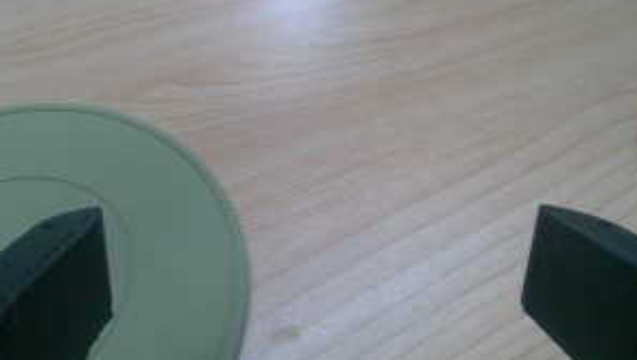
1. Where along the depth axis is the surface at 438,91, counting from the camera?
Estimated at 230 millimeters.
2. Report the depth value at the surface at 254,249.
168 millimeters from the camera.
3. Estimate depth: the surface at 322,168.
It's roughly 194 millimeters from the lens.
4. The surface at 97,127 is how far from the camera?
Maybe 184 millimeters.
